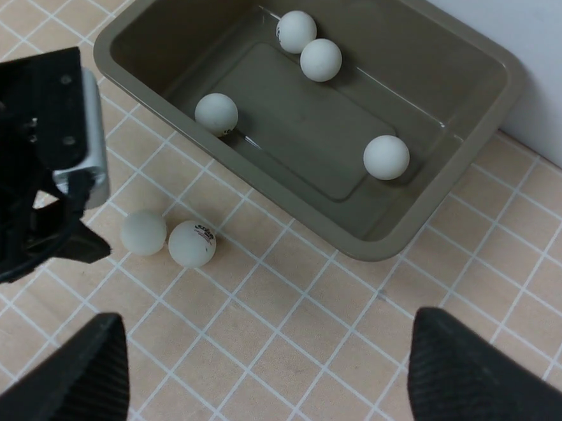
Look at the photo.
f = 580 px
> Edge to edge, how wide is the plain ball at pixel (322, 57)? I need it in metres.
roughly 0.040 metres
